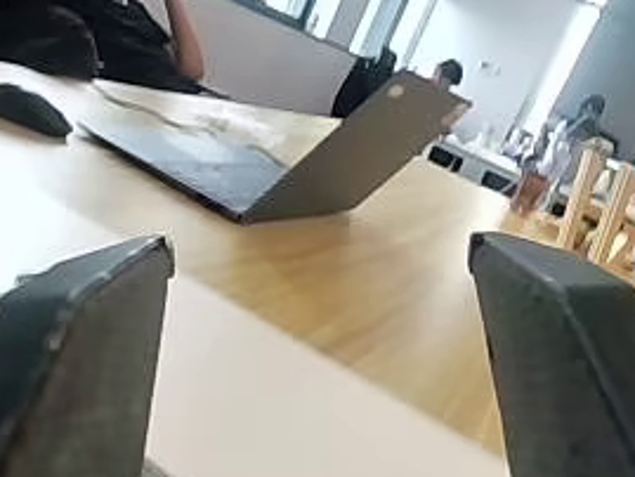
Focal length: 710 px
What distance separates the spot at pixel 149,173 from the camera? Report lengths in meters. The depth is 0.810 meters.
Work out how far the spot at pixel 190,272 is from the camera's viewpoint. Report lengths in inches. I'd say 23.1 inches.
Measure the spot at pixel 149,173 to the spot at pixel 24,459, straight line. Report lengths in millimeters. Roughly 775 millimeters in a straight line.
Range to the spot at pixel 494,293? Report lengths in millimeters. Looks like 92 millimeters.
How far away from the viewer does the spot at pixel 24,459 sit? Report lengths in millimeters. 58 millimeters, roughly.
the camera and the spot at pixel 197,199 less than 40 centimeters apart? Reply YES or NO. NO
